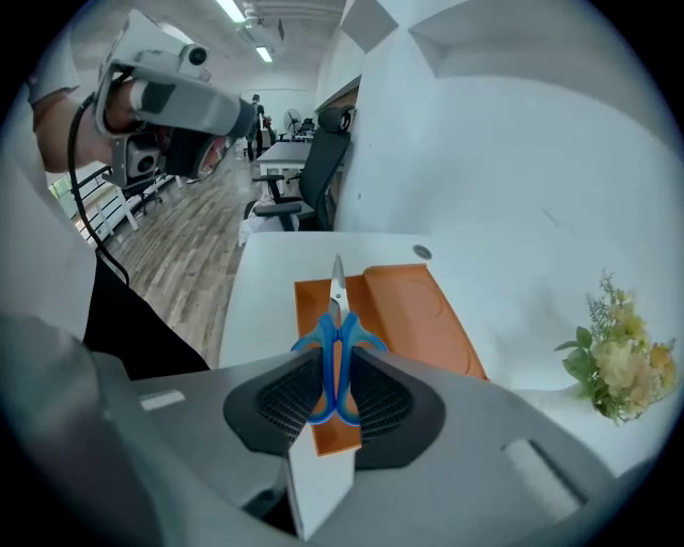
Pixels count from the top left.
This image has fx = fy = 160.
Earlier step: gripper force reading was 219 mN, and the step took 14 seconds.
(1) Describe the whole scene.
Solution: A gripper with black fingertips holds a pair of blue-handled scissors above a white table with an orange tray-like object on it. Yellow and cream flowers stand to the right near a white wall, and a person's hand holding a grey device is at the upper left. Behind them is a room with a wood-look floor, a black office chair and desks.
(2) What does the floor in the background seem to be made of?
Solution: Wood or wood-look planks
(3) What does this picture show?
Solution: A wide-angle view from a gripper holding blue-handled scissors over an orange tray-like object on a white table, with an office-like room behind.
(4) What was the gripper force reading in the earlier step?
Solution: 219 mN
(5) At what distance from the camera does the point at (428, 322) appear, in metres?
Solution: 0.242 m
